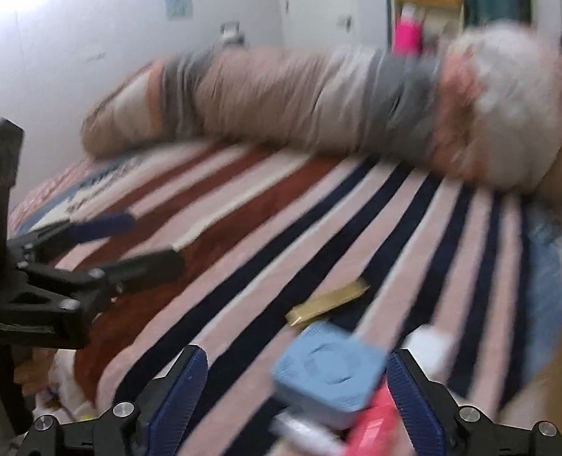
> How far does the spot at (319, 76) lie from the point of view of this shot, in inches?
The camera is 22.4in from the spot at (319, 76).
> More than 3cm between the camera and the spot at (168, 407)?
yes
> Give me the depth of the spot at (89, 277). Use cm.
Roughly 11.6cm.
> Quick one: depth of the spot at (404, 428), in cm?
I'd say 19.3cm.
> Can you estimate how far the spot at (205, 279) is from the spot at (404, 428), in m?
My estimate is 0.282m.
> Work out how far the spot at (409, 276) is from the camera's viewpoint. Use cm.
34.0cm from the camera.
